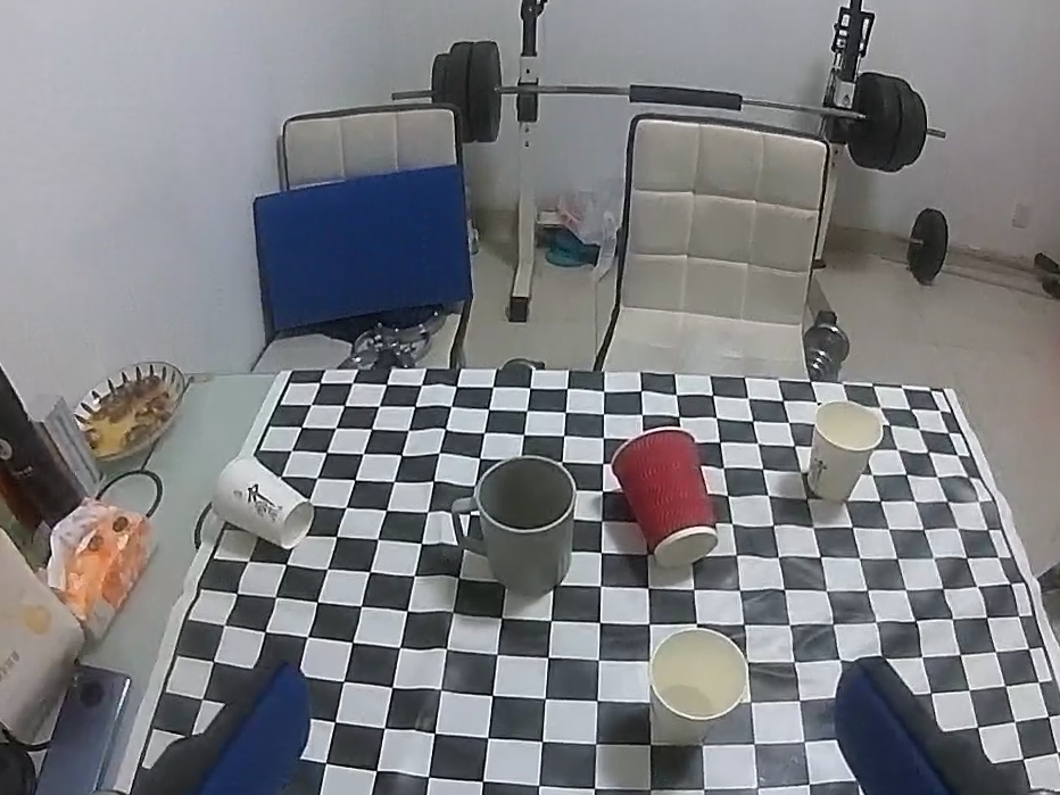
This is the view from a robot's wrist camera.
Which direction, left or right from the camera's perspective, does the red paper cup located at x=661, y=465 travel if someone pushes it directly away from the white mug located at x=256, y=500?
Answer: right
If the white mug located at x=256, y=500 rolls and bumps the red paper cup located at x=661, y=465, does the red paper cup located at x=661, y=465 get pushed left or right as the camera sees it?
Answer: right
